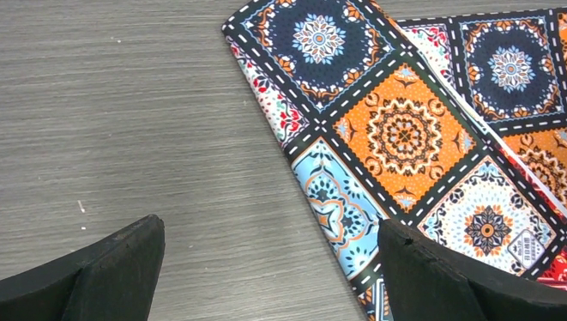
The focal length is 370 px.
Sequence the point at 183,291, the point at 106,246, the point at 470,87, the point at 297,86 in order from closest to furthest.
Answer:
the point at 106,246
the point at 183,291
the point at 297,86
the point at 470,87

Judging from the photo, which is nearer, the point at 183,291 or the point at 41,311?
the point at 41,311

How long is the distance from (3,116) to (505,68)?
1.514 ft

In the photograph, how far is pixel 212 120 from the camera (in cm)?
32.2

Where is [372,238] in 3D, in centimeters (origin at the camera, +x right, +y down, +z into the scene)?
(7.6, 6.6, 31.4)

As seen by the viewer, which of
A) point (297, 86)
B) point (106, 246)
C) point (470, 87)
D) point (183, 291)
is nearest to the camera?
point (106, 246)

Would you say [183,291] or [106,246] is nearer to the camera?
[106,246]

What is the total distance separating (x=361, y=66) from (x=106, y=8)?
231 mm

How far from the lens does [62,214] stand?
0.290m

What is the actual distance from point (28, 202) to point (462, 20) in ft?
1.405

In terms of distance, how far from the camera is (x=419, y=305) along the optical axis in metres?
0.104

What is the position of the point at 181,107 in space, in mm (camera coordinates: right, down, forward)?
(-88, -45, 320)

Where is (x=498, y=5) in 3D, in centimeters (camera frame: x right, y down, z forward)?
(22.1, -15.8, 39.0)

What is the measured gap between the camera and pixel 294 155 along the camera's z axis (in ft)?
1.047

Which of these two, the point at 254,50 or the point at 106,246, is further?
the point at 254,50

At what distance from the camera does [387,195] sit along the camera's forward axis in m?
0.330

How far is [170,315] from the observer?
0.956 feet

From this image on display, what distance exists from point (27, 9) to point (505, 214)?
46.1 cm

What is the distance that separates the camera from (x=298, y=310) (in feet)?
1.014

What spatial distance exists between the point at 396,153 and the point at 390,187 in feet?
0.107

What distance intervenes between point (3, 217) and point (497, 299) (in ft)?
1.109

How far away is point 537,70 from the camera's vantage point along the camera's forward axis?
1.259 feet

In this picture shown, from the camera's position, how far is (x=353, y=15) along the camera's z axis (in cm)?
35.6
